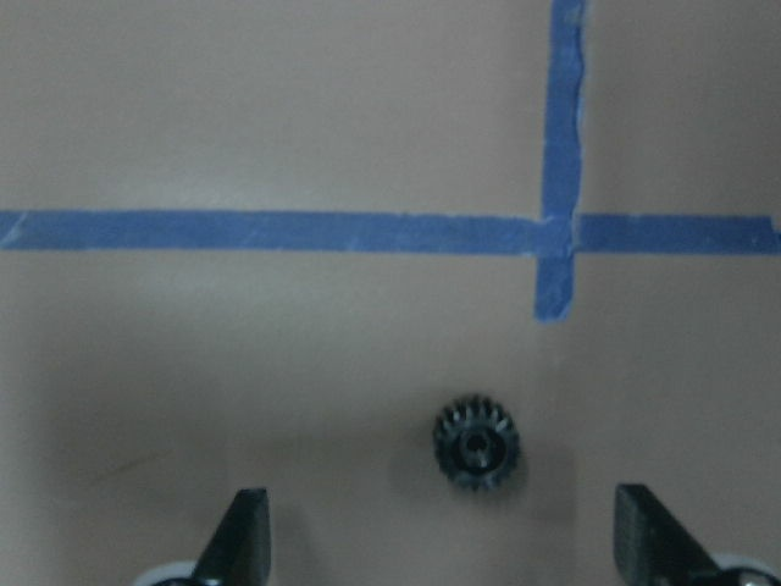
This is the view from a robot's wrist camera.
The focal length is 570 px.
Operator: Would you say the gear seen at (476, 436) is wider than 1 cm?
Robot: Yes
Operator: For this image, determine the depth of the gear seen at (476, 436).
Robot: Its depth is about 14.7 cm.
